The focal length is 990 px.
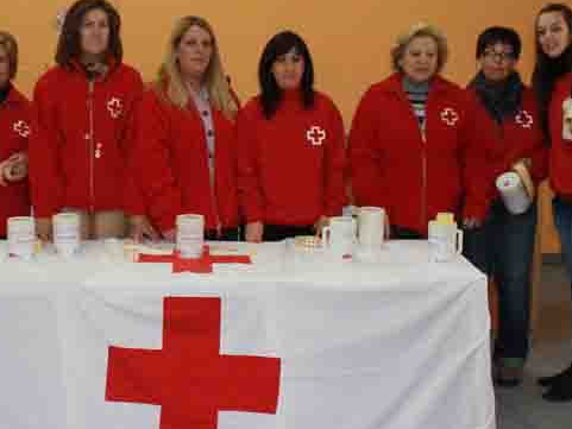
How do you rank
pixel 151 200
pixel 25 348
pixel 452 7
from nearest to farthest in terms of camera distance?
pixel 25 348, pixel 151 200, pixel 452 7

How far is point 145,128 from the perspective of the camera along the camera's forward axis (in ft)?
9.76

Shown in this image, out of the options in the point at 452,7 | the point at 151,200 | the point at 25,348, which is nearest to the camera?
the point at 25,348

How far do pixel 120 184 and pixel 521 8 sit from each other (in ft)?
10.5

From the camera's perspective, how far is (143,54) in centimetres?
525

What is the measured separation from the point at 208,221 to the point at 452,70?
9.25 ft

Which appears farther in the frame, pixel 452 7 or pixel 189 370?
pixel 452 7

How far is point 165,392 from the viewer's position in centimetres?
257

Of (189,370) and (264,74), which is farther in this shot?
(264,74)

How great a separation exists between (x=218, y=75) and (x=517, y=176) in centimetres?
102

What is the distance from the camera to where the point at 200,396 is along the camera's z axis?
8.45ft

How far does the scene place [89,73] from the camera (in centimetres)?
302

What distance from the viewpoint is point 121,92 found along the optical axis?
3048 millimetres

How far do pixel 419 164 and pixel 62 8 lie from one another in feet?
8.41

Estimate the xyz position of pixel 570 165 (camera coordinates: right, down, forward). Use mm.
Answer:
(905, -159, 3321)

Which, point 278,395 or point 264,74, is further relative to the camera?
point 264,74

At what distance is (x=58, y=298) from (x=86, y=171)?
0.65 meters

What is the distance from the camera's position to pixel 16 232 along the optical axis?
2.68 meters

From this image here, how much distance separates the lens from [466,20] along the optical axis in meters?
5.54

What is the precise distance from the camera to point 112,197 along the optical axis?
309 centimetres

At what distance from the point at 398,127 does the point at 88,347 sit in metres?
1.31

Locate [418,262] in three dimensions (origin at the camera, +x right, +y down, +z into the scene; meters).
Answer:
(0.36, 0.13, 2.81)

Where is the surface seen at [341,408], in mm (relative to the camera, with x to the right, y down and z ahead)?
(141, 502, 2629)
